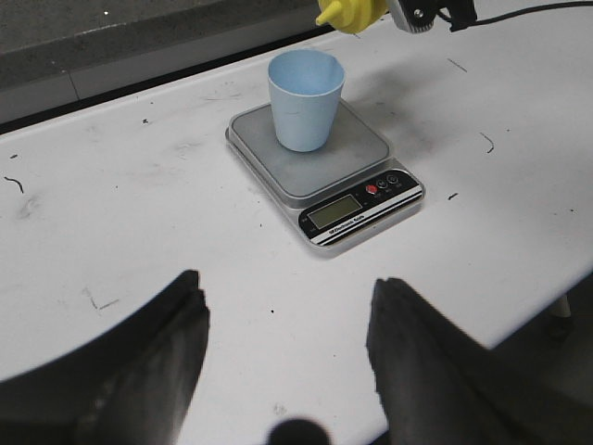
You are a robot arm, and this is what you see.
What's the camera's distance to pixel (x=414, y=375)? I need it in millimeters. Return JSON. Answer: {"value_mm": 93}
Which object has the greater depth, pixel (x=207, y=111) or pixel (x=514, y=404)? Return JSON. Answer: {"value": "pixel (x=207, y=111)"}
Identify the one closer to the camera: pixel (x=109, y=203) or pixel (x=319, y=385). Return JSON. Answer: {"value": "pixel (x=319, y=385)"}
Depth estimate for pixel (x=281, y=145), please. I need it in millimeters. Return JSON. Answer: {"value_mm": 483}
Guess how far pixel (x=41, y=125) is from the lens. I need it in millimeters. Return JSON. Answer: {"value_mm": 546}
